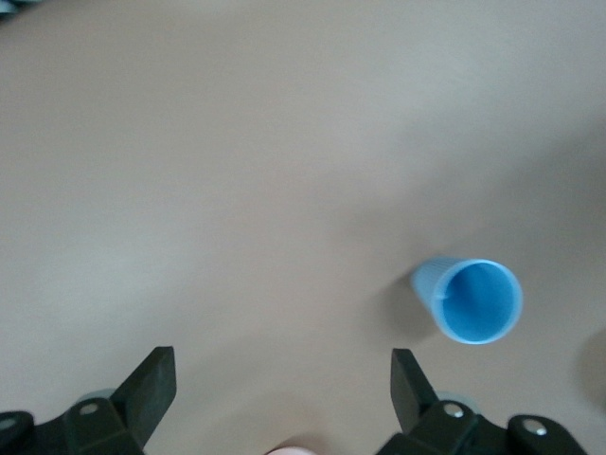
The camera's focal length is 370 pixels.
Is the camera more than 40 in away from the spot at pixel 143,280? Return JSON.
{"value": false}
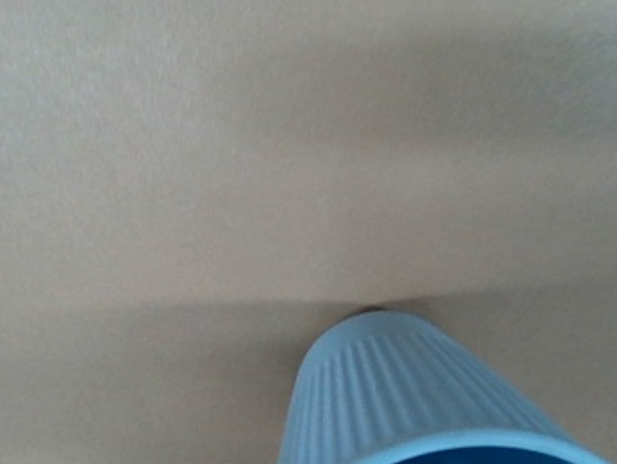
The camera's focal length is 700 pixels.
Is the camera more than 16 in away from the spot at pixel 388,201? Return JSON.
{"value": false}
